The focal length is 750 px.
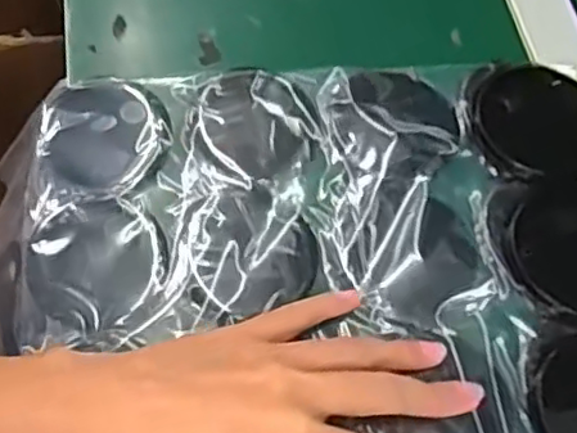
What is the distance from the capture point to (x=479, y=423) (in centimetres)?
40.3

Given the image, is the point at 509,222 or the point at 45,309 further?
the point at 509,222

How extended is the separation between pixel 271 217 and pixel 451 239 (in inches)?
3.88

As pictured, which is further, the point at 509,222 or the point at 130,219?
the point at 509,222

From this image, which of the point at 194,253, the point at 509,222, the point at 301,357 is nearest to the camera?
the point at 301,357

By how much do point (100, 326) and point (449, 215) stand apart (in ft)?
0.666

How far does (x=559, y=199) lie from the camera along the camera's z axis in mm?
454

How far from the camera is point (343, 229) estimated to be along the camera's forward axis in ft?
1.411

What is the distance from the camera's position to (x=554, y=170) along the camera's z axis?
465mm

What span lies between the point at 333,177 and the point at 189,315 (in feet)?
0.394

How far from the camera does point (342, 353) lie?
373 mm

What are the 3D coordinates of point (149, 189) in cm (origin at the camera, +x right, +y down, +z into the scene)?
(-8.0, -1.5, 42.2)

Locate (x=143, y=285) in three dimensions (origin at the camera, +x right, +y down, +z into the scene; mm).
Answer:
(-77, 37, 390)

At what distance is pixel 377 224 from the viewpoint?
0.430m

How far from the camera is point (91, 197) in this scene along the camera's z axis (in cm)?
40.9

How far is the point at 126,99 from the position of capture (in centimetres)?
43.6

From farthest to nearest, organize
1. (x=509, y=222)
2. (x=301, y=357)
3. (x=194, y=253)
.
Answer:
1. (x=509, y=222)
2. (x=194, y=253)
3. (x=301, y=357)

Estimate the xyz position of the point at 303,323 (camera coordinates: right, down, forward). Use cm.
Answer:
(0.6, 5.4, 39.5)

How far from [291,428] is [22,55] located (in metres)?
0.543

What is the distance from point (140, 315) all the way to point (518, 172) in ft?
0.774

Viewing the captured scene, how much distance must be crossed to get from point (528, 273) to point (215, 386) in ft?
0.639

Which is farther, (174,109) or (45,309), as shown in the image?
(174,109)

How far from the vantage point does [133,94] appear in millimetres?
436
